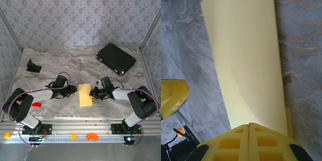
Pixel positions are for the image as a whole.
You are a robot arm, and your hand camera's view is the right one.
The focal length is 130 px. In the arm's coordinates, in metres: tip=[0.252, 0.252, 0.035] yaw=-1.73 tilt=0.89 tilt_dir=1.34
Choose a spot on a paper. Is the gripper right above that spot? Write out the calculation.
Paper: pixel (244, 60)
Spot straight below the gripper: (267, 119)
Gap right in the image ~ -0.026 m
Gap up in the image ~ 0.043 m
Image right, in the arm's axes = (cos(yaw), sin(yaw)) = (cos(-1.73), sin(-1.73)) = (-0.159, -0.987)
Image up, in the arm's axes = (-sin(yaw), cos(yaw)) = (0.987, -0.159)
Move = gap right * image right + gap up * image up = -0.026 * (-0.159, -0.987) + 0.043 * (0.987, -0.159) = (0.047, 0.019) m
New position = tip + move = (0.252, 0.252) + (0.047, 0.019) = (0.299, 0.271) m
Length of the move = sqrt(0.047**2 + 0.019**2) = 0.051 m
Lined up (within 0.02 m)? 0.051 >= 0.02, so no
